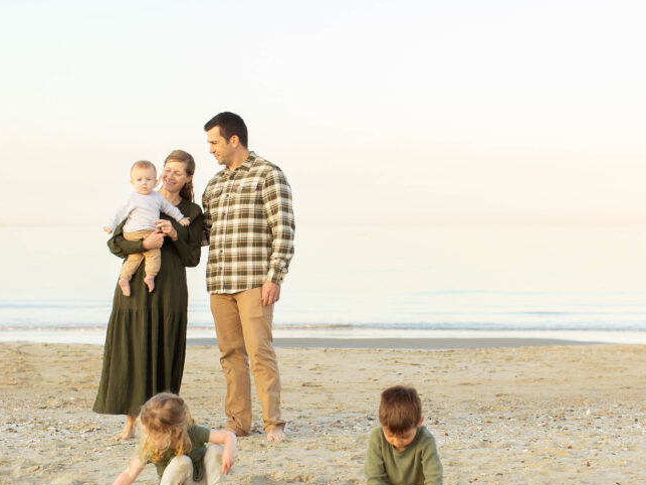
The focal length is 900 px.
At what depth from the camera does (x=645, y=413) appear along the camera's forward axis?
7473 millimetres

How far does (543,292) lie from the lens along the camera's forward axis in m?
26.4

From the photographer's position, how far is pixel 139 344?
19.3ft

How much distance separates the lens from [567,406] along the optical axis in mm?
7947

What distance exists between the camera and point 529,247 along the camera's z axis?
174 ft

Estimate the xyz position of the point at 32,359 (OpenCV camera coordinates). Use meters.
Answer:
(-3.60, 1.45, 11.01)

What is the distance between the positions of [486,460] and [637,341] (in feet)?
37.4

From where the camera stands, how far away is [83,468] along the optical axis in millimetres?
5212

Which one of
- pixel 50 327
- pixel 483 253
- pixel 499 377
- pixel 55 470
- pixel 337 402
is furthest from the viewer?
pixel 483 253

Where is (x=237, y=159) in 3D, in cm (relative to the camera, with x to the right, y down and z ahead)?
(-59, -57, 611)

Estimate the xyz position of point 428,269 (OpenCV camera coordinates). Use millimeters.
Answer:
(4174, 1055, 35833)

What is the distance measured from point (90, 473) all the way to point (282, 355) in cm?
689

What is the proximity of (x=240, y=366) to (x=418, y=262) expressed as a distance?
112 ft

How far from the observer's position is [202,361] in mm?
11185

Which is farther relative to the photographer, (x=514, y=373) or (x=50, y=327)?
(x=50, y=327)

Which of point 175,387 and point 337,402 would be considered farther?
point 337,402

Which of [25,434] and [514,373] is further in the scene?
[514,373]

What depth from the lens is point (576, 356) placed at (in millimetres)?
11955

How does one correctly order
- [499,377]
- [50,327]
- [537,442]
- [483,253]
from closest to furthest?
[537,442], [499,377], [50,327], [483,253]

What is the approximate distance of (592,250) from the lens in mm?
49300

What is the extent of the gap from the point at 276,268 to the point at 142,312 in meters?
0.94

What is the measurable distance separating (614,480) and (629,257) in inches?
1568

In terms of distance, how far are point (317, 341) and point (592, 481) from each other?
9.96 m
